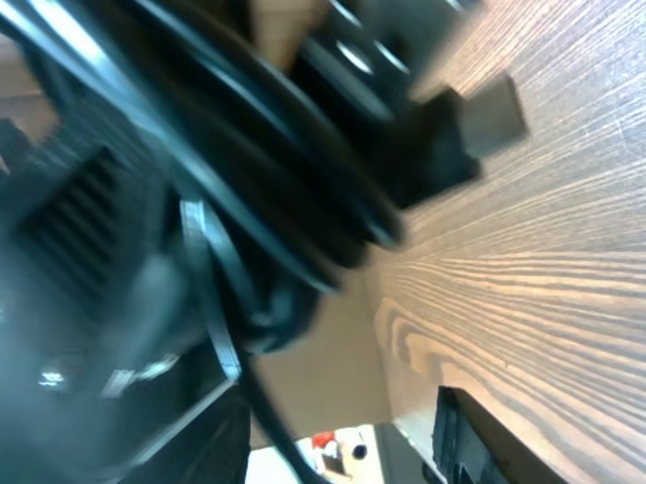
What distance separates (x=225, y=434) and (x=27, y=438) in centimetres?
4.3

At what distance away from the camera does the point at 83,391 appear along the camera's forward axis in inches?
3.48

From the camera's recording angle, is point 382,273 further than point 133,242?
Yes

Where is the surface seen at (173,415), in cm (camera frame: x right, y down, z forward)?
(-3.5, 4.1, 11.0)

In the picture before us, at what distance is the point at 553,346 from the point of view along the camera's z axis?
0.281 m

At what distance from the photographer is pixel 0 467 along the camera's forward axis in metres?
0.094

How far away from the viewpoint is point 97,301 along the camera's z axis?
0.292 ft

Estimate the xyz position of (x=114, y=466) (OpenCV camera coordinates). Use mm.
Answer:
(-42, 46, 95)

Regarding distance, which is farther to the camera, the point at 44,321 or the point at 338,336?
the point at 338,336

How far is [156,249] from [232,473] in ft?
0.139

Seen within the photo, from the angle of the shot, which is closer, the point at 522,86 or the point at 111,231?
the point at 111,231

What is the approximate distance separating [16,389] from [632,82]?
23.6cm

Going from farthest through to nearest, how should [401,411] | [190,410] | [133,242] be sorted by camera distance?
1. [401,411]
2. [190,410]
3. [133,242]

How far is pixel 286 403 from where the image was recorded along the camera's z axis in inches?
31.82

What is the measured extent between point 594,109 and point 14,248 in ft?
0.771

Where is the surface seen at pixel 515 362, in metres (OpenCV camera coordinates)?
(0.145, 0.091, 0.334)

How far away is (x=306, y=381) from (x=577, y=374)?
606 mm

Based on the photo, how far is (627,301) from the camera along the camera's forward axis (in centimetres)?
21.3

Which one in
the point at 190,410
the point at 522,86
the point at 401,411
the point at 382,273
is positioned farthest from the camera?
the point at 401,411

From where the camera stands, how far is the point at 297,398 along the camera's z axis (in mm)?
811

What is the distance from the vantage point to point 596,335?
0.786 feet

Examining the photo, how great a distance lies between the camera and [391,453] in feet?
6.451

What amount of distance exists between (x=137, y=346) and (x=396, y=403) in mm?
748
